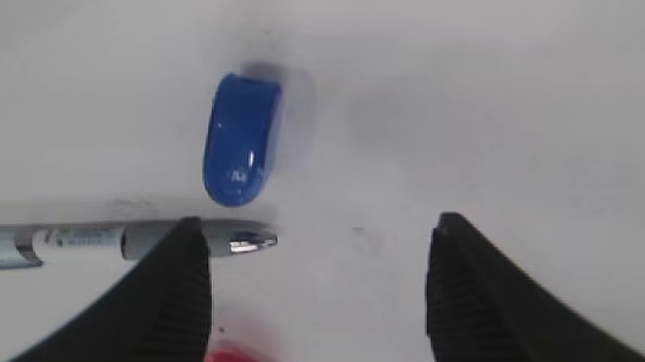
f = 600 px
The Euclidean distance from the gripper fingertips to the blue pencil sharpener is 0.070m.
